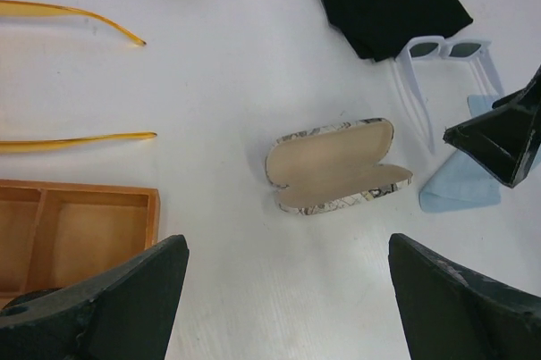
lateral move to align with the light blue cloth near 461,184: 23.1 cm right
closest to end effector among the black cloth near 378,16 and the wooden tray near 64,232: the wooden tray
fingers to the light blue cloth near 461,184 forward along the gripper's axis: 22.6 cm
